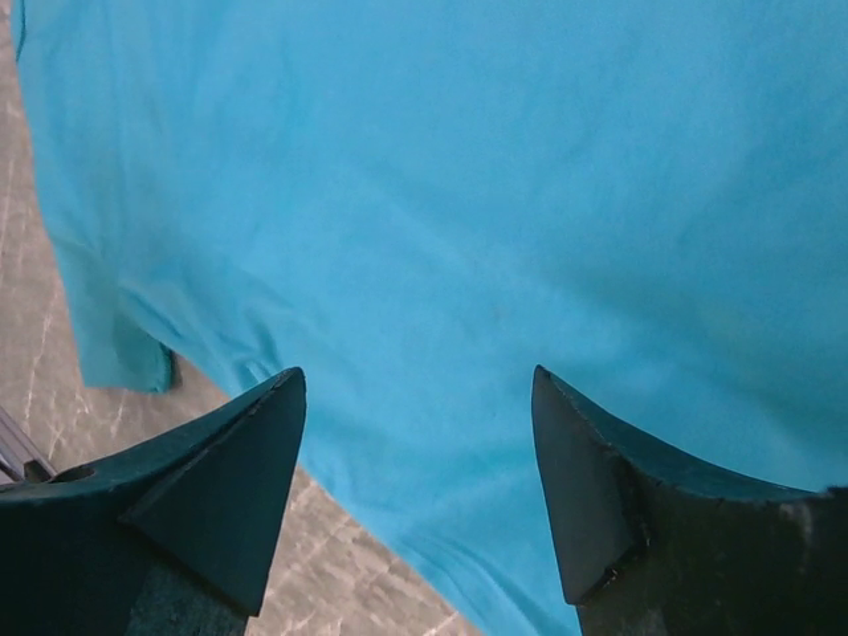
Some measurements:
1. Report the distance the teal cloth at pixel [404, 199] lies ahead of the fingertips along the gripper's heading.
It's 10.8 cm.
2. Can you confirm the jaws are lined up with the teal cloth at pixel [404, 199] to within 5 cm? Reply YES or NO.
YES
